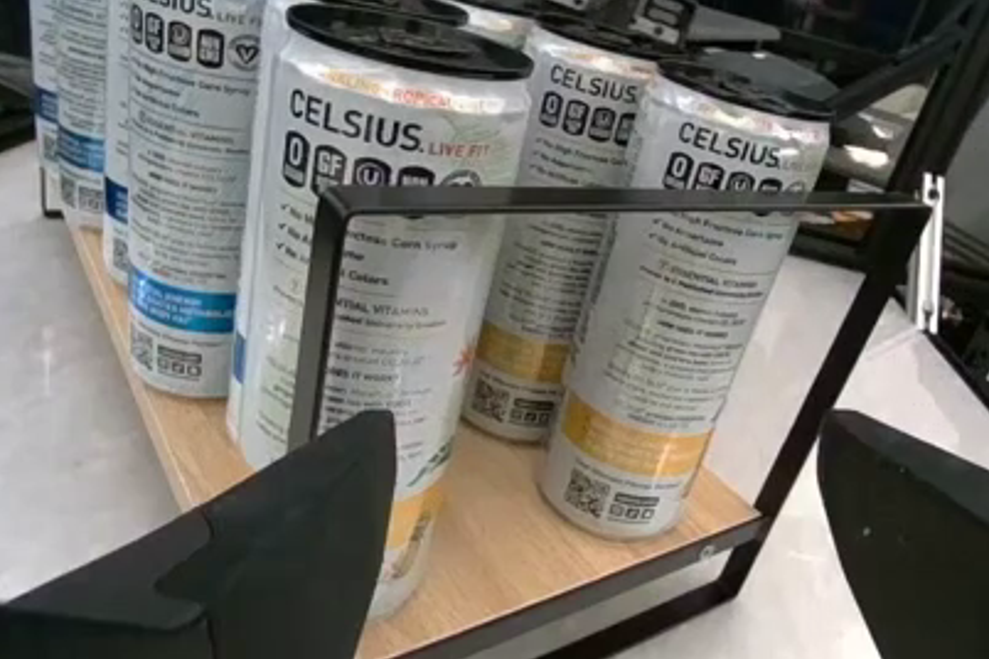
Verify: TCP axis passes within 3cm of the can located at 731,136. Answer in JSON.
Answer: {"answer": false}
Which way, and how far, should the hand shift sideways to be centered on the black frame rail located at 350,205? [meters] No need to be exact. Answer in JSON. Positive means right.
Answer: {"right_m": -0.04}
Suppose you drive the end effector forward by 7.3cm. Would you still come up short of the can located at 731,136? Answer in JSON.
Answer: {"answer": true}
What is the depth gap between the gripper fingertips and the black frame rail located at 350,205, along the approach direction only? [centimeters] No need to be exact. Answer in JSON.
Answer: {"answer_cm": 4}
